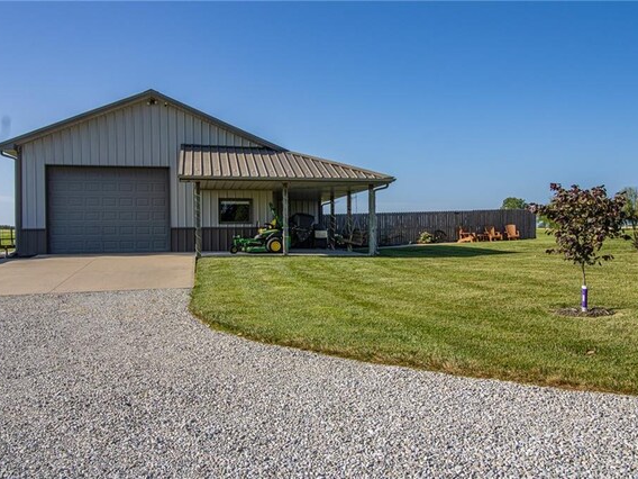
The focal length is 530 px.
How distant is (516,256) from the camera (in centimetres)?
1538

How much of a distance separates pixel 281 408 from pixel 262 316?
3.16 metres

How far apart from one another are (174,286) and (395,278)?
14.2 ft

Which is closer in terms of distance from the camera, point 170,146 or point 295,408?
point 295,408

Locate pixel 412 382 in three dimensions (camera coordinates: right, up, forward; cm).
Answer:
(76, -116, 425)

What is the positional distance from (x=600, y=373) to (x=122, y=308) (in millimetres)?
6361

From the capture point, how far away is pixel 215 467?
9.47 feet

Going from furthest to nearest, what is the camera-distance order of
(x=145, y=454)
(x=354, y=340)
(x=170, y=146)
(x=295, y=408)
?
(x=170, y=146)
(x=354, y=340)
(x=295, y=408)
(x=145, y=454)

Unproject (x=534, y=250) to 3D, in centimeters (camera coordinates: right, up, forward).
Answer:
(743, -37, 1808)

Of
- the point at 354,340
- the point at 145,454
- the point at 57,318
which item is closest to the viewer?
the point at 145,454

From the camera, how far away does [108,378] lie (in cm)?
452

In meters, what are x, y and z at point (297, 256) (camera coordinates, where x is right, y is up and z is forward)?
(-0.64, -0.51, 15.42)

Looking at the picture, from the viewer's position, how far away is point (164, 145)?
712 inches

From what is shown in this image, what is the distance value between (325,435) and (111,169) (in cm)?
1659

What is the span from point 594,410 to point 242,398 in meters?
2.50

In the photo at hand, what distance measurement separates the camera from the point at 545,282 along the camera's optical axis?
954cm

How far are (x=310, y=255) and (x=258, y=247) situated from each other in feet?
6.06

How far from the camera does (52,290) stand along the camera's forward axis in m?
9.68

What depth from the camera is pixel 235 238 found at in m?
17.1

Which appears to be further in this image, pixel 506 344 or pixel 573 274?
pixel 573 274

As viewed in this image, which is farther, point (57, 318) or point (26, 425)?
point (57, 318)

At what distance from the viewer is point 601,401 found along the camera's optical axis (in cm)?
376

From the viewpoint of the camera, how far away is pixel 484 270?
11781mm
